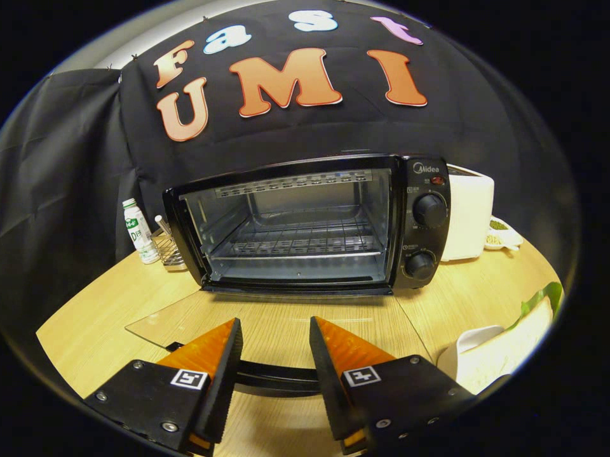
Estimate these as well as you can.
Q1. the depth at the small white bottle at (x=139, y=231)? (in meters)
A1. 0.367 m

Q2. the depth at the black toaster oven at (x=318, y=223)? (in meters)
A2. 0.389 m

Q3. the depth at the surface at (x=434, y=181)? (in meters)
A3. 0.164 m

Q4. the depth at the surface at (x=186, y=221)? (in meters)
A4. 0.227 m

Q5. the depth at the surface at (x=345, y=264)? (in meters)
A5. 0.267 m

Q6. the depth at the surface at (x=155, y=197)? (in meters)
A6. 0.740 m

